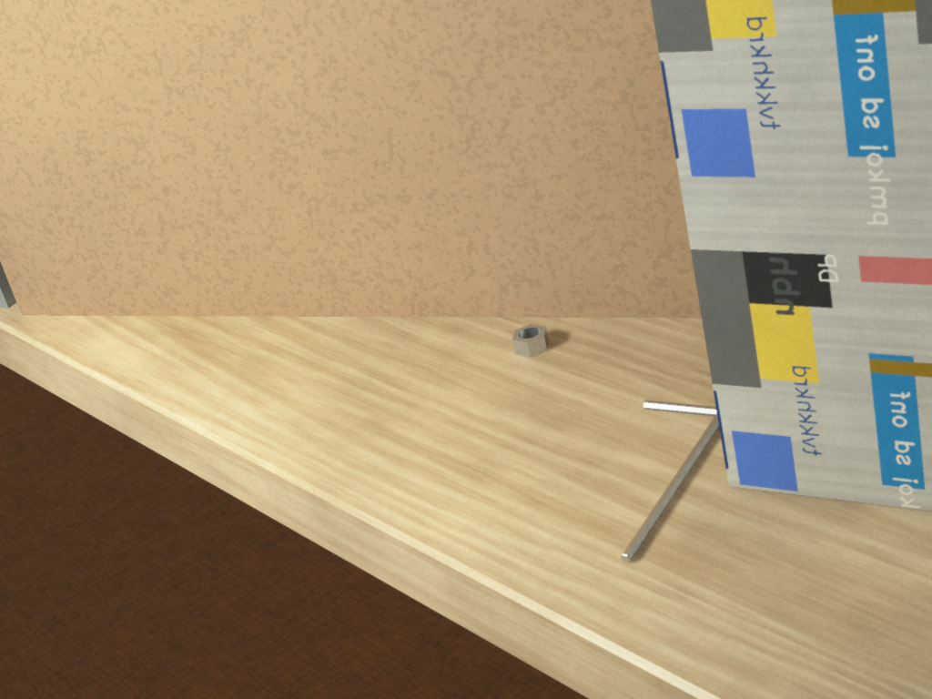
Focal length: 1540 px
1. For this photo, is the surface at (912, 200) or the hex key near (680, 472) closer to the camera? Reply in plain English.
That's the surface at (912, 200).
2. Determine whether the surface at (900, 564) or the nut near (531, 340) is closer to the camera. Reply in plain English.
The surface at (900, 564) is closer.
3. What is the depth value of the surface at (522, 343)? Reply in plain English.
Roughly 60.1 cm.
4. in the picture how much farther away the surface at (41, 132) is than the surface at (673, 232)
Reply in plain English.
Close to 9.5 cm.
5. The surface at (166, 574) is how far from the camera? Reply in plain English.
It's about 212.6 cm away.
